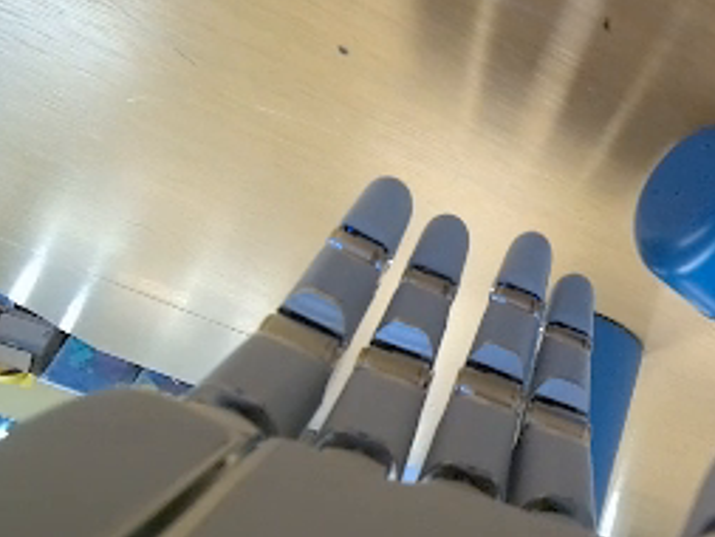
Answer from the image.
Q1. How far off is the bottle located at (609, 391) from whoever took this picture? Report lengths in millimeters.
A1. 285 mm

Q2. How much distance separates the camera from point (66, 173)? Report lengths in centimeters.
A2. 48.0 cm

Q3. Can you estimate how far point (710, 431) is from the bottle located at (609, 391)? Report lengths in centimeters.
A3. 16.3 cm

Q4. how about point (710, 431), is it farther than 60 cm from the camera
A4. nope

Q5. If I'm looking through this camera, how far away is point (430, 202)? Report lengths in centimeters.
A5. 27.5 cm

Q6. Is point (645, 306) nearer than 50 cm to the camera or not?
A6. yep

